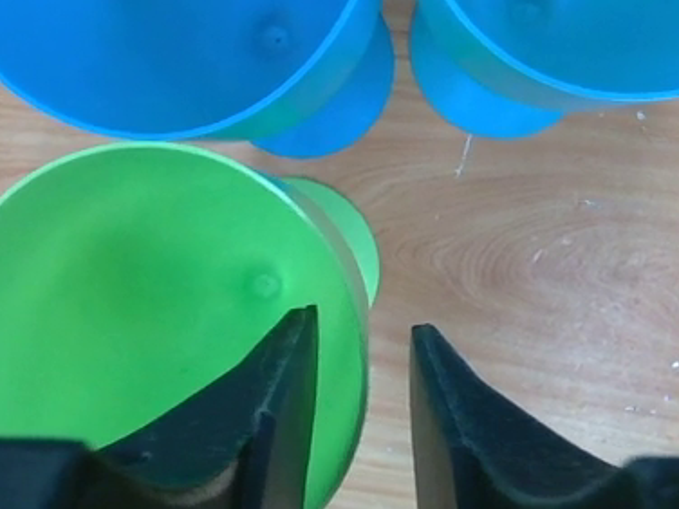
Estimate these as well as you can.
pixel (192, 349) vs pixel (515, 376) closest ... pixel (192, 349)
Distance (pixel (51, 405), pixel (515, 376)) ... 191 mm
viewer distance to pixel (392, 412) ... 297 mm
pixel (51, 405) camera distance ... 159 mm
